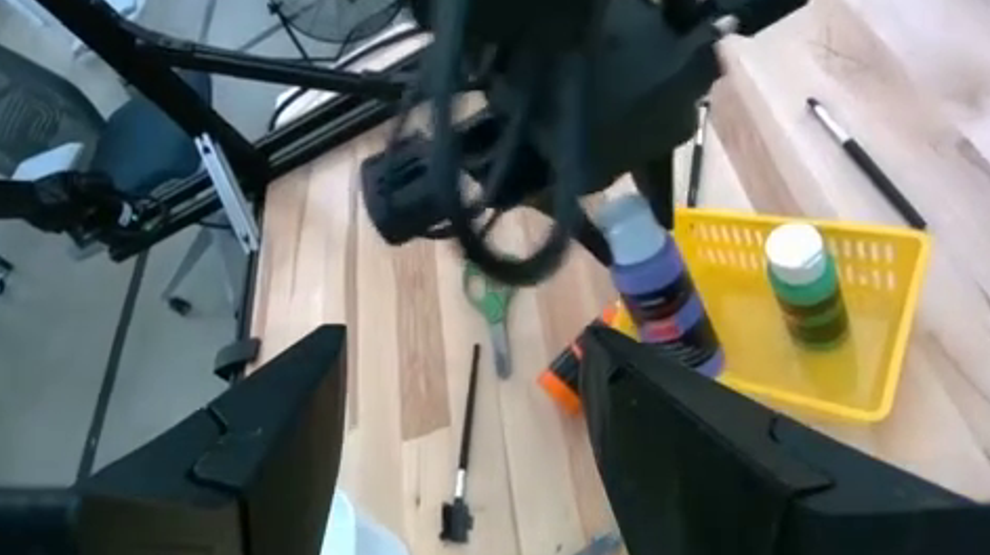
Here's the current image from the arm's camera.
I need to center on the green bottle seen at (801, 268). Shift left or right?
Answer: Right
From fingertips to the dark-handled brush seen at (455, 520), what's the distance? No need to be exact. Say it as you would aloud.
Answer: Forty-two centimetres
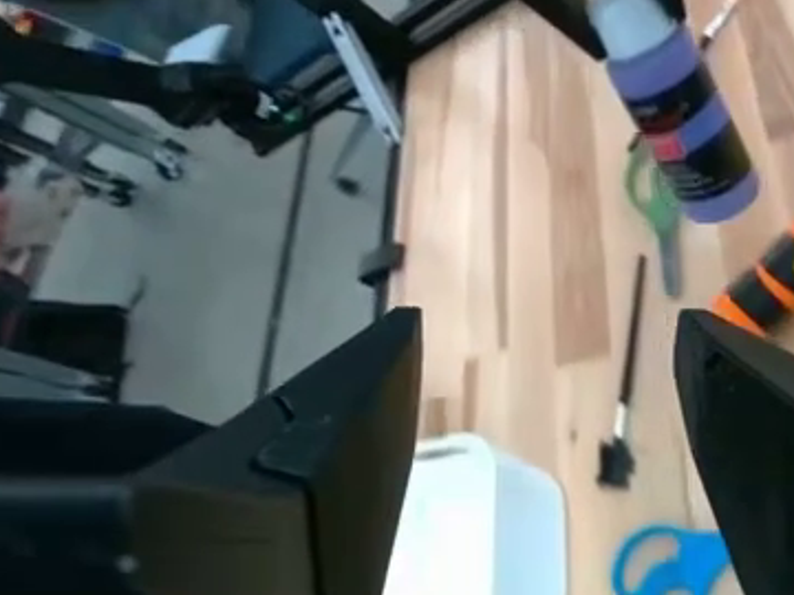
I need to center on the dark-handled brush seen at (618, 461). Shift left or right?
Answer: Right
From fingertips to the purple-capped paint bottle, what's the distance? No need to be exact. Say it as you would aloud.
Answer: Seventeen centimetres
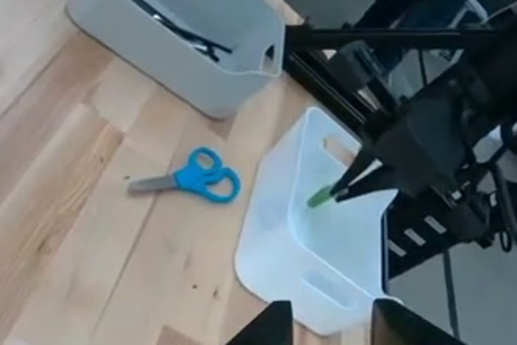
I need to center on the blue scissors. Shift left or right?
Answer: Left
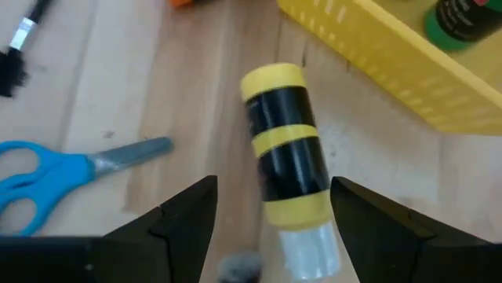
I need to center on the blue scissors. Shift left or right?
Answer: Left
